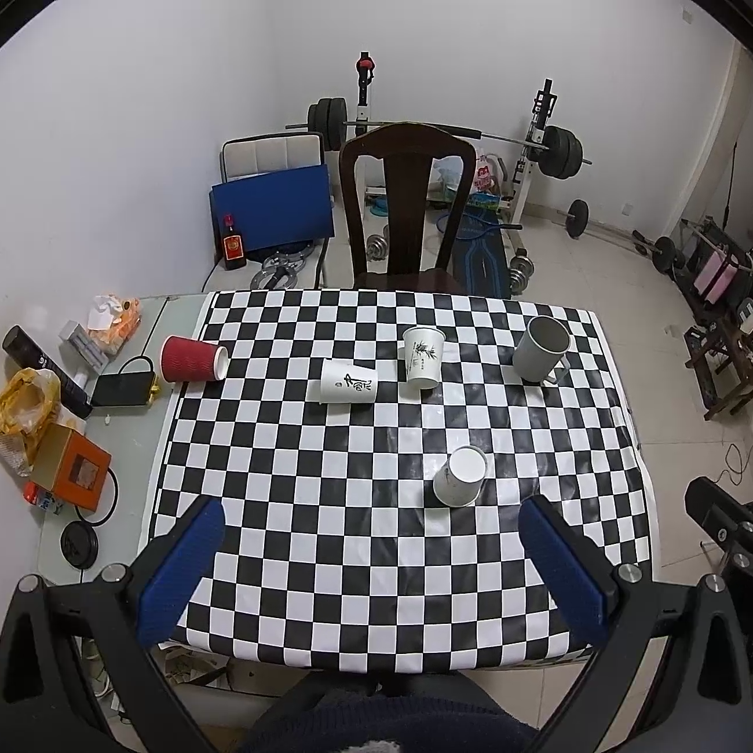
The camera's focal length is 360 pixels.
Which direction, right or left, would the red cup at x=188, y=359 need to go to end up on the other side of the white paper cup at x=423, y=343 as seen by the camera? Right
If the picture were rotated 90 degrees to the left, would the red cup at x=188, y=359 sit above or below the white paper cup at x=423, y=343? Below
